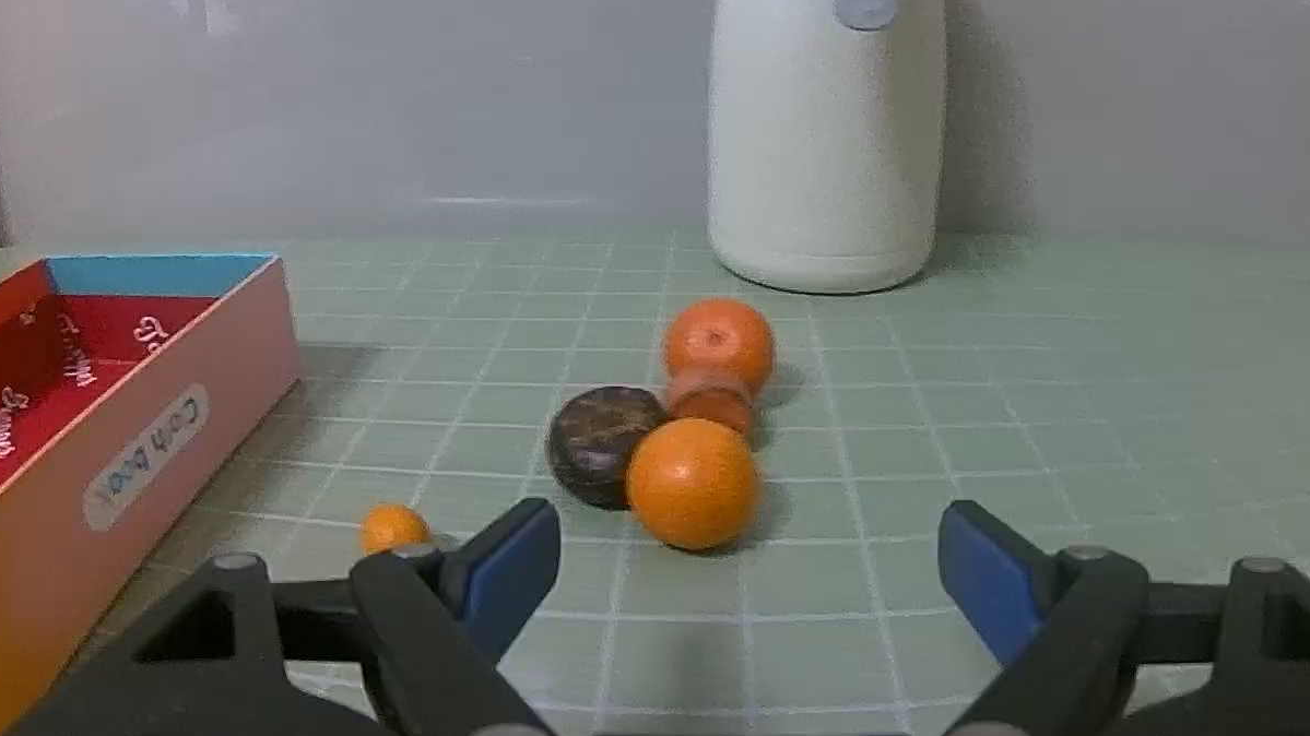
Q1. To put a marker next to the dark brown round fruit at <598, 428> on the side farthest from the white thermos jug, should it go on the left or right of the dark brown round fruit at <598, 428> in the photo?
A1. left

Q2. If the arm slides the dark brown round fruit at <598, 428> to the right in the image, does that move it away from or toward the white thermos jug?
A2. toward

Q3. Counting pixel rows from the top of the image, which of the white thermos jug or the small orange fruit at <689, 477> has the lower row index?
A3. the white thermos jug

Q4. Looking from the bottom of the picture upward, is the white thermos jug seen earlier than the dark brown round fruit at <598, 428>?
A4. no

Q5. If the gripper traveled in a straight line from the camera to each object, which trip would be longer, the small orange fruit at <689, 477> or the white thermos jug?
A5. the white thermos jug

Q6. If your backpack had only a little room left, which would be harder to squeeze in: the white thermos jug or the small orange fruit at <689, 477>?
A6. the white thermos jug

